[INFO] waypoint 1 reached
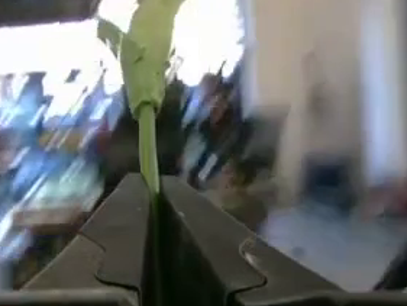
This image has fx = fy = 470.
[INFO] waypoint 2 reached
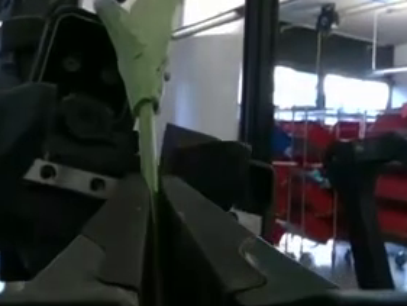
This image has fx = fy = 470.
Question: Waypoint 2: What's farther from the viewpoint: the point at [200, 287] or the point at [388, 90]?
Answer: The point at [388, 90]

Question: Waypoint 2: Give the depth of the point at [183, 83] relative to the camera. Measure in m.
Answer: Approx. 4.62 m

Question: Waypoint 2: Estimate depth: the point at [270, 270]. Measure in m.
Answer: Approx. 0.07 m

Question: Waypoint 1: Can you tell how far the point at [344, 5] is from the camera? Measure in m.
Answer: Approx. 4.35 m

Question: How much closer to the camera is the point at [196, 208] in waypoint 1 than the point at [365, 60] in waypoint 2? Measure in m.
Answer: 5.47 m

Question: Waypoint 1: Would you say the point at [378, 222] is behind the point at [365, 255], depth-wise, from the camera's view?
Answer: Yes

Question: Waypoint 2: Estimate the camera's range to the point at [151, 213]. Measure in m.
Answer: Approx. 0.09 m

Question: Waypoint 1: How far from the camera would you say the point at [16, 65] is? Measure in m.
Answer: Approx. 3.76 m

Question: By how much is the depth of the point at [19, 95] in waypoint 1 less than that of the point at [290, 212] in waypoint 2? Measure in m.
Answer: 1.11 m

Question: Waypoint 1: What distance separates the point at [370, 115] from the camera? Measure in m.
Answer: Approx. 4.28 m

